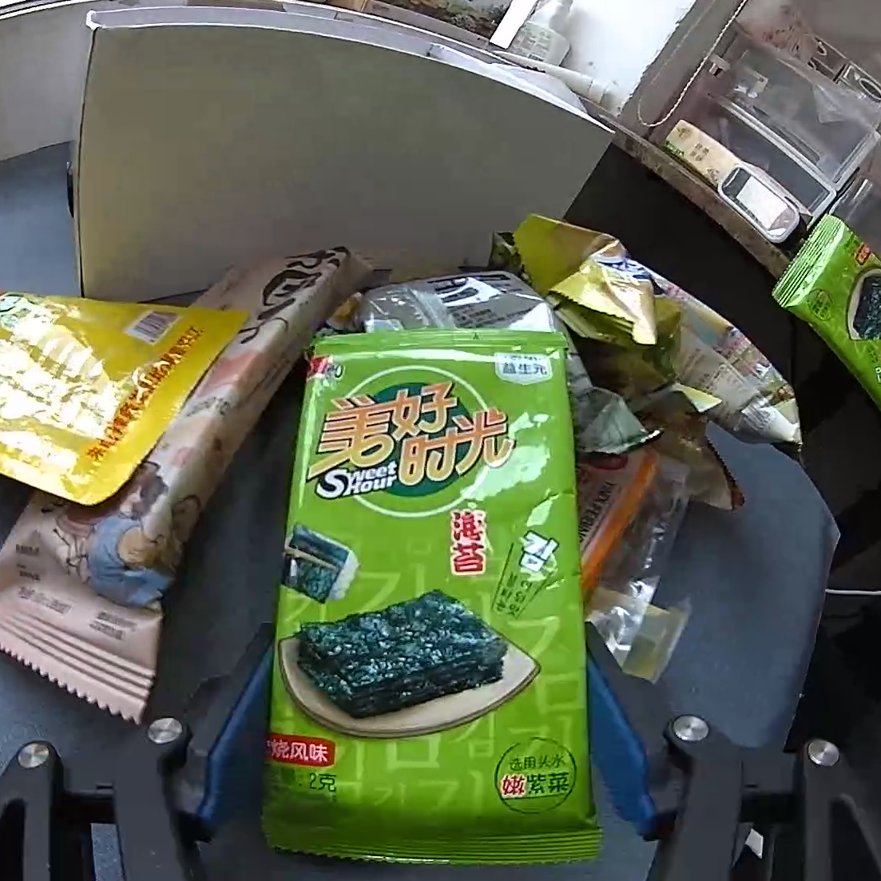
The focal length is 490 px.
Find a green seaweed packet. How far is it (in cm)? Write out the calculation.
Position in the image: (430, 589)
Opposite edges: (278, 595), (582, 595)
Apparent size = 582 − 278 = 304 px
Actual size ≈ 6.7 cm
Distance = focal length × actual size ÷ apparent size = 490 × 6.7 ÷ 304 = 10.8 cm
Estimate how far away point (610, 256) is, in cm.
18.0
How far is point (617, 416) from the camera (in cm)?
15.9
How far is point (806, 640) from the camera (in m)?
0.227
